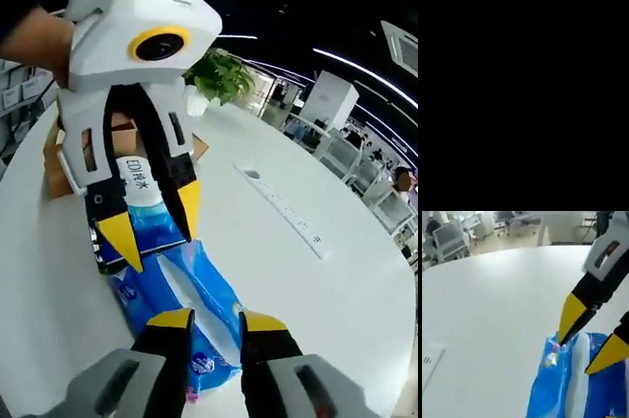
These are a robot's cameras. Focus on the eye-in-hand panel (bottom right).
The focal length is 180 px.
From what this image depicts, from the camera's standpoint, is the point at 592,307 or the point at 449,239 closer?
the point at 592,307

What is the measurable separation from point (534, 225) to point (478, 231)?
1443 mm

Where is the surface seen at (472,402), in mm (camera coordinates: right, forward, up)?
(-81, 217, -117)

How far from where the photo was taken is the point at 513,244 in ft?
10.739

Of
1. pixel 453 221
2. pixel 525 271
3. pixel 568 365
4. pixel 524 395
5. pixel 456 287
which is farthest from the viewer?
pixel 453 221

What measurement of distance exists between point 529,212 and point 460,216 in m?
3.163

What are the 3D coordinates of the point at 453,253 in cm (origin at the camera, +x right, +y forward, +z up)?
(-116.1, 247.5, 95.7)

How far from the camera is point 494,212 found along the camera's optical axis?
395.0cm

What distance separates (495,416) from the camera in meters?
0.194

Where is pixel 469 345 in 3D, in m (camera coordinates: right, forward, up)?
(-0.101, 0.300, -0.052)

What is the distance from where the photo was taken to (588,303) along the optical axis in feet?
0.419

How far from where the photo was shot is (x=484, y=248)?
3.546 m

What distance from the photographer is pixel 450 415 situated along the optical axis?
208mm

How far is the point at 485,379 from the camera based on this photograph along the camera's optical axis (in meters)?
0.240

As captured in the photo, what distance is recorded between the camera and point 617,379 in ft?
0.480

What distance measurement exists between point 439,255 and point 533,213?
1.478 m

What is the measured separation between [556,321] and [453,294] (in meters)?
0.326

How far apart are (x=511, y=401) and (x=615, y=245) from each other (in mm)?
205

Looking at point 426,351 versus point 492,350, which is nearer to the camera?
point 492,350

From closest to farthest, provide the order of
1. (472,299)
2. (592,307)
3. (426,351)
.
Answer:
1. (592,307)
2. (426,351)
3. (472,299)

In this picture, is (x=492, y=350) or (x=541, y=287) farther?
(x=541, y=287)

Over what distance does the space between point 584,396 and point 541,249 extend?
20.19 inches

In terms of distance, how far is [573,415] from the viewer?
0.400ft
